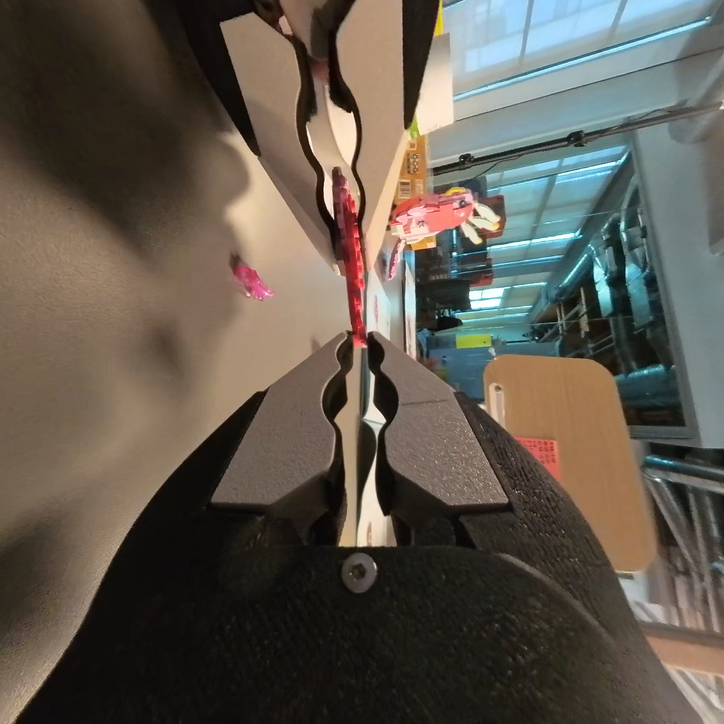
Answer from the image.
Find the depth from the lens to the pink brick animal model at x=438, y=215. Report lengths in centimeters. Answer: 39 centimeters.
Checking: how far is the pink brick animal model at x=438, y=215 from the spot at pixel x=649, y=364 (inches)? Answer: 176 inches.
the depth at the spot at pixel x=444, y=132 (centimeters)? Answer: 314 centimeters.
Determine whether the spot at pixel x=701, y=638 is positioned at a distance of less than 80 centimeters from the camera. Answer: Nope.
